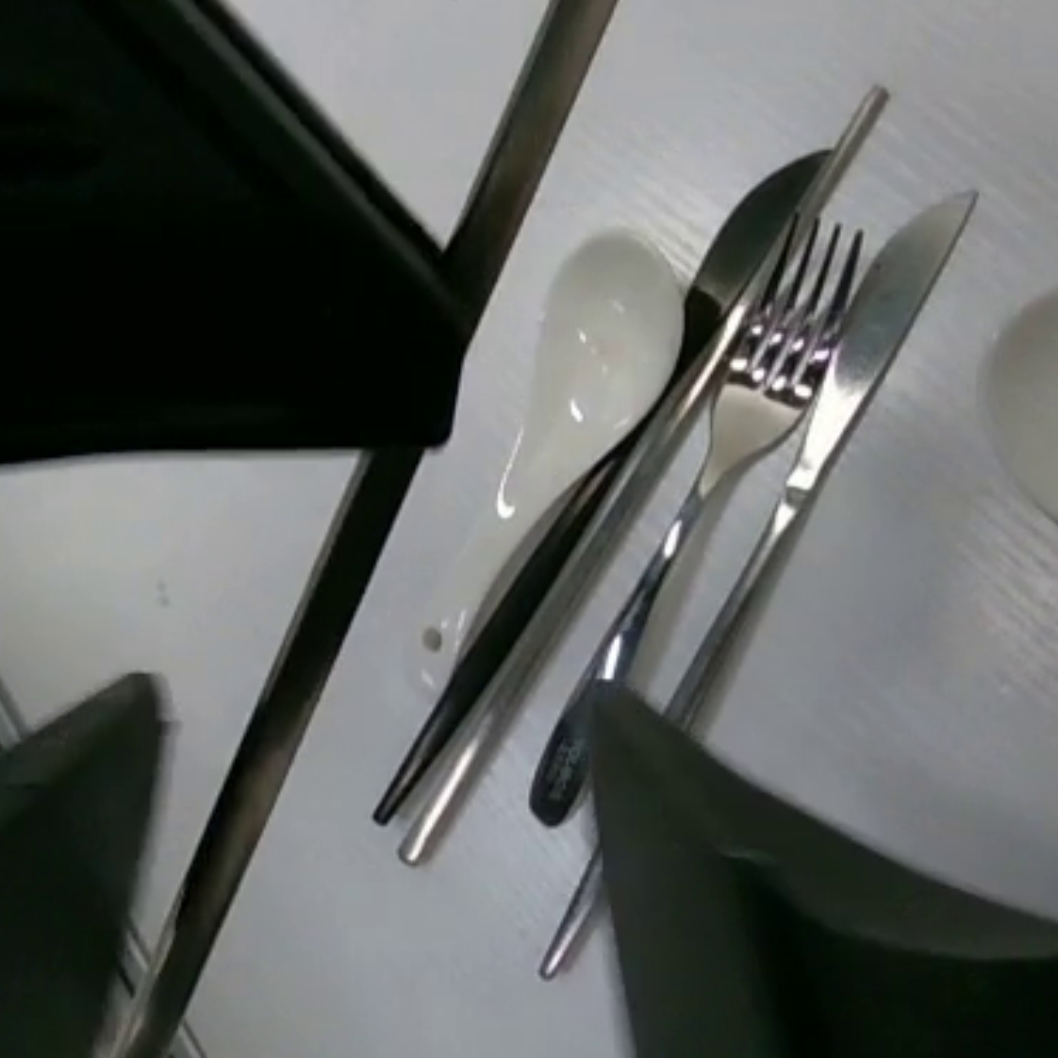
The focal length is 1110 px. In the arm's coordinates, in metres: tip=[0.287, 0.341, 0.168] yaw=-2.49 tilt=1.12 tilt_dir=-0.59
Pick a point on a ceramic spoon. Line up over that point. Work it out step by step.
Ceramic spoon: pixel (609, 332)
Where the gripper would land: (726, 710)
Offset right in the picture: about -0.026 m
Offset up in the picture: about 0.099 m
Picture right, in the arm's axes = (cos(yaw), sin(yaw)) = (cos(-2.49), sin(-2.49)) = (-0.795, -0.606)
Picture up, in the arm's axes = (-sin(yaw), cos(yaw)) = (0.606, -0.795)
Move = offset right * picture right + offset up * picture up = -0.026 * (-0.795, -0.606) + 0.099 * (0.606, -0.795) = (0.081, -0.063) m
Target = tip + move = (0.287, 0.341) + (0.081, -0.063) = (0.368, 0.278) m
Distance to move = sqrt(0.081^2 + (-0.063)^2) = 0.103 m
Lined up to begin with (within 0.02 m)? 0.103 >= 0.02, so no
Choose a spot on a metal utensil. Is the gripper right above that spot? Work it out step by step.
Metal utensil: pixel (900, 281)
Where the gripper would land: (726, 710)
Offset right in the picture: about 0.046 m
Offset up in the picture: about 0.098 m
Picture right, in the arm's axes = (cos(yaw), sin(yaw)) = (cos(-2.49), sin(-2.49)) = (-0.795, -0.606)
Picture up, in the arm's axes = (-sin(yaw), cos(yaw)) = (0.606, -0.795)
Move = offset right * picture right + offset up * picture up = 0.046 * (-0.795, -0.606) + 0.098 * (0.606, -0.795) = (0.023, -0.106) m
Target = tip + move = (0.287, 0.341) + (0.023, -0.106) = (0.310, 0.235) m
Distance to move = sqrt(0.023^2 + (-0.106)^2) = 0.108 m
Lined up (within 0.02 m)? 0.108 >= 0.02, so no
